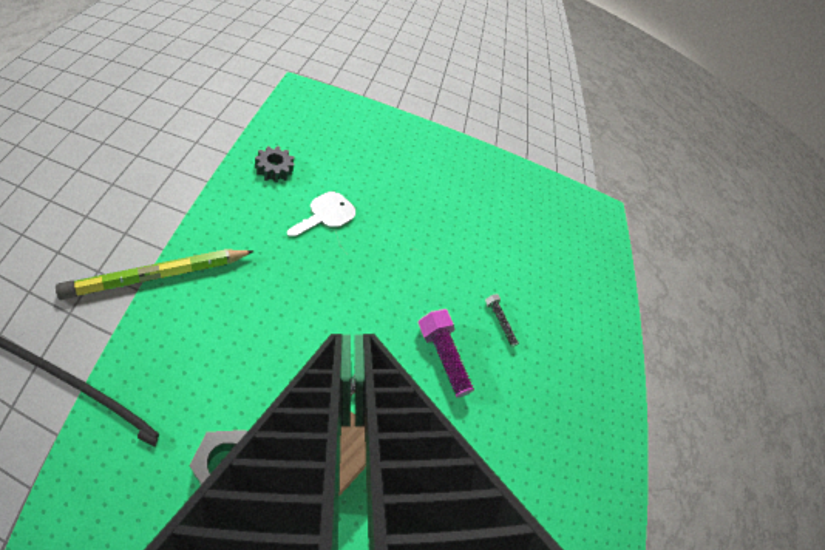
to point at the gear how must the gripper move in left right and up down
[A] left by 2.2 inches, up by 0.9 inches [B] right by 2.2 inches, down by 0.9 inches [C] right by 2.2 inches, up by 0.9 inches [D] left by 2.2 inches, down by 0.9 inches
A
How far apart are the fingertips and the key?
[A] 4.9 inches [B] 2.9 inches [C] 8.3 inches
C
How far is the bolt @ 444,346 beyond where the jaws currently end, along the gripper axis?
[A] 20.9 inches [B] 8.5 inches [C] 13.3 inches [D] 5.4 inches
D
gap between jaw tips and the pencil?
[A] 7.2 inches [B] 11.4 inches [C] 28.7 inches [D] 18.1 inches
A
